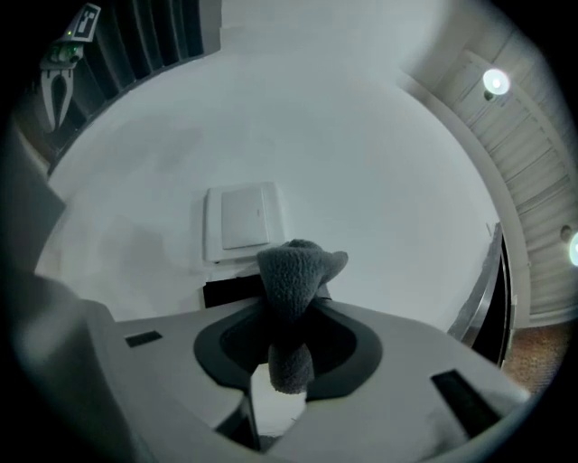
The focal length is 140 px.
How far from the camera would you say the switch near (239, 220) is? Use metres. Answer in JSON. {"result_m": 0.132}
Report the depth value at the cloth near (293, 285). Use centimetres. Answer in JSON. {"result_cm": 8.0}
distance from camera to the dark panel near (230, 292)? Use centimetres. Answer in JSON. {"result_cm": 10.9}
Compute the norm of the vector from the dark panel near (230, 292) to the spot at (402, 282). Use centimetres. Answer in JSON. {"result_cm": 20.1}
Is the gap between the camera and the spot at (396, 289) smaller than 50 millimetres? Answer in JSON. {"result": false}
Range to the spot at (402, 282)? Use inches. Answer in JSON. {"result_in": 5.3}
